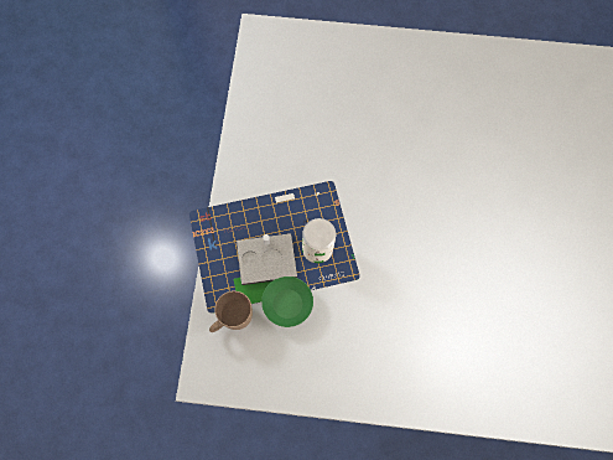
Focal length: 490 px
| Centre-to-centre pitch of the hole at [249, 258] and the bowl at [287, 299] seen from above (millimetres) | 140 mm |
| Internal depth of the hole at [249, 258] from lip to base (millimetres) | 6 mm |
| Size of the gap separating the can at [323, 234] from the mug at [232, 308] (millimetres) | 171 mm |
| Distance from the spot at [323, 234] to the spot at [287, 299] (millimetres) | 181 mm |
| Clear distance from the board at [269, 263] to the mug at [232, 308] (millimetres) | 33 mm |
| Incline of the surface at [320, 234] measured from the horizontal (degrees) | 0° |
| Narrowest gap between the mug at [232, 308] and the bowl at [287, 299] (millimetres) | 22 mm |
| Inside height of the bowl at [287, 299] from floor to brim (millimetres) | 28 mm |
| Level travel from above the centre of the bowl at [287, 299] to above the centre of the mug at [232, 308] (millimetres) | 121 mm |
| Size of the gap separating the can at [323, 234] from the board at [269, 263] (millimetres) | 21 mm |
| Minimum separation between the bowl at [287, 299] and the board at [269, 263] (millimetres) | 10 mm |
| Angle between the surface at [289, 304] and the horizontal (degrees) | 0° |
